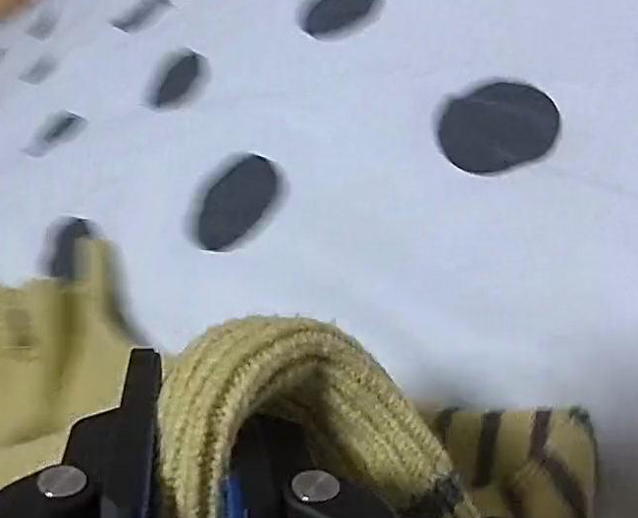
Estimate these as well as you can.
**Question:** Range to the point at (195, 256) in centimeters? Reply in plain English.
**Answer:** Around 32.0 cm.

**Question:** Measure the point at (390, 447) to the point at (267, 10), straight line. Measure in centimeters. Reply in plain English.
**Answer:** roughly 39.5 cm

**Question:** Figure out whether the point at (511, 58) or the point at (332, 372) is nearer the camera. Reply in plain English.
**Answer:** The point at (332, 372) sits closer.

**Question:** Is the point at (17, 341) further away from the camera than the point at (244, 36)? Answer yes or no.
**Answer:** no

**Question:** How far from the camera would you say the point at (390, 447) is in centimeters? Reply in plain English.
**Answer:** About 11.0 cm from the camera.

